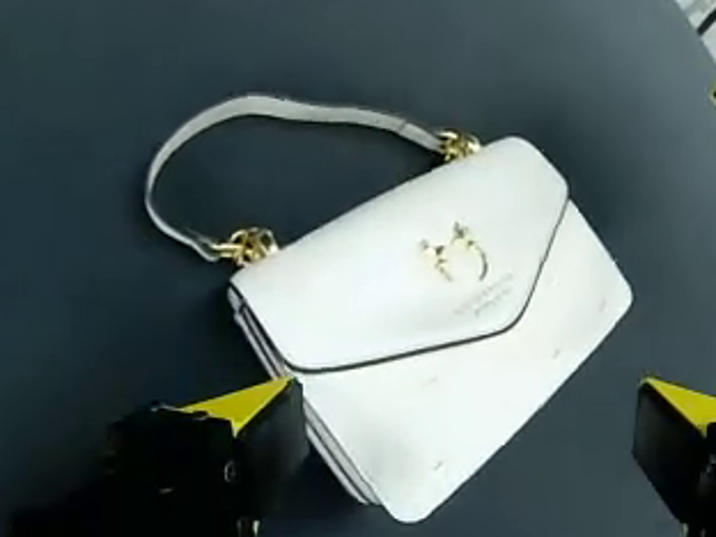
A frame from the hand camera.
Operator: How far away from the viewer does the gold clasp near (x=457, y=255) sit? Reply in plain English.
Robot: It's 23.3 cm away.
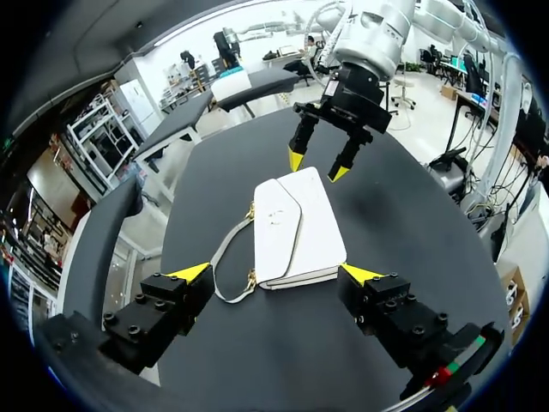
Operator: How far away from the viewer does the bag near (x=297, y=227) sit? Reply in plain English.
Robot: It's 26.6 cm away.
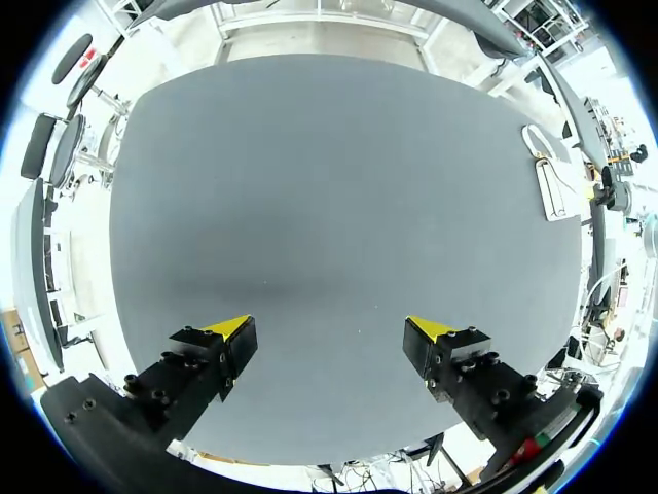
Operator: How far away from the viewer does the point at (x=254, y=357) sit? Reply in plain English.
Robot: It's 23.9 cm away.
